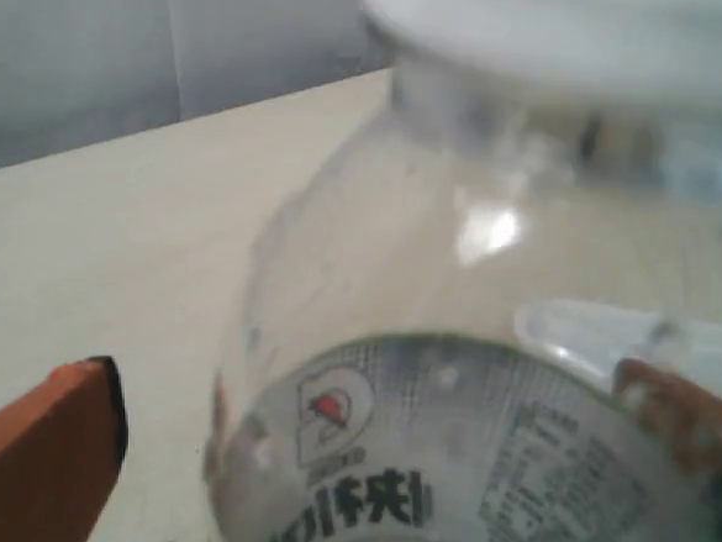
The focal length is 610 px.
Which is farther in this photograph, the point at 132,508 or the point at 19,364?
the point at 19,364

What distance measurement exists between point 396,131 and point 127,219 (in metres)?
0.260

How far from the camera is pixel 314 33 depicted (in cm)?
65.8

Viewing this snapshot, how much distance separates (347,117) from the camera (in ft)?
1.888

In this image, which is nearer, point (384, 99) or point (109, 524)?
point (109, 524)

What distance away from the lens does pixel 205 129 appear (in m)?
0.537

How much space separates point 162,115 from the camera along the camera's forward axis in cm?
58.5

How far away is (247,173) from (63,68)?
18.6 cm

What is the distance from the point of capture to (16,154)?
0.510 m

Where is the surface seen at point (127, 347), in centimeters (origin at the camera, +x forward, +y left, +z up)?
(30.5, 11.5, -3.8)

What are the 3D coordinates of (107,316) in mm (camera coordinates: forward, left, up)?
(323, 133, -24)

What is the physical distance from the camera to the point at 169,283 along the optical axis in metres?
0.350

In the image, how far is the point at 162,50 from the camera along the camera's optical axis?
550 millimetres

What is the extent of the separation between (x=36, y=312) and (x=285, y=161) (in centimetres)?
23.1

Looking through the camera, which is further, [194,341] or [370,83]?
[370,83]

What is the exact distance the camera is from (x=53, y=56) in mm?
490

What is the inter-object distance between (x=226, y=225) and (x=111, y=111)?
0.745 feet

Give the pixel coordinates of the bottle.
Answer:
(436, 341)
